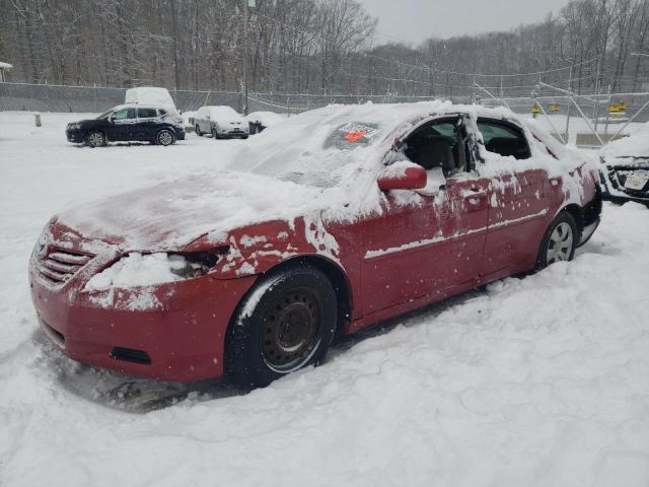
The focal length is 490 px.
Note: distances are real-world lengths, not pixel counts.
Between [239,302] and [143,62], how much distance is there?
5342 centimetres

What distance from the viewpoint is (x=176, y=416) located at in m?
2.52

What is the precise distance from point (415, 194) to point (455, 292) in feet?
2.94

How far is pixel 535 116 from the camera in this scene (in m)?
21.9

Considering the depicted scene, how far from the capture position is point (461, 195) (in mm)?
3633

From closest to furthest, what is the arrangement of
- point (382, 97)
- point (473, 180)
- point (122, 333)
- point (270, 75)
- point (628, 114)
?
point (122, 333) → point (473, 180) → point (628, 114) → point (382, 97) → point (270, 75)

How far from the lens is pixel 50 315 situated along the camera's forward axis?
8.76 feet

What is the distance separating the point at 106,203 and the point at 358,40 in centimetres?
7250

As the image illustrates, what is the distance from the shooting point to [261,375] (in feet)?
8.94

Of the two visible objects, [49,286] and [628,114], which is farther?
[628,114]

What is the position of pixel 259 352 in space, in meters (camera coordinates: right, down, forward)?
(-0.36, 0.60, 2.68)

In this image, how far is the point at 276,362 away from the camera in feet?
9.29

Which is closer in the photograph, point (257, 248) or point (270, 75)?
point (257, 248)

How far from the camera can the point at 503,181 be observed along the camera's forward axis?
396 cm

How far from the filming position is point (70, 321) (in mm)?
2506

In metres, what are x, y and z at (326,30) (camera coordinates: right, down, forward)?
(0.21, -29.74, 68.50)

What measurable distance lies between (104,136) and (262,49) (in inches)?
1821

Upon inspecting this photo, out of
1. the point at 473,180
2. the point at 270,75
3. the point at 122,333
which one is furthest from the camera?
the point at 270,75

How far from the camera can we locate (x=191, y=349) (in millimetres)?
2500

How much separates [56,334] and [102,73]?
5861cm

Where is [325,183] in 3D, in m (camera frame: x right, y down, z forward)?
(0.00, -0.39, 3.20)

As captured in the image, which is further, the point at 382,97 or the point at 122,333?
the point at 382,97

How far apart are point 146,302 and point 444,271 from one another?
83.8 inches
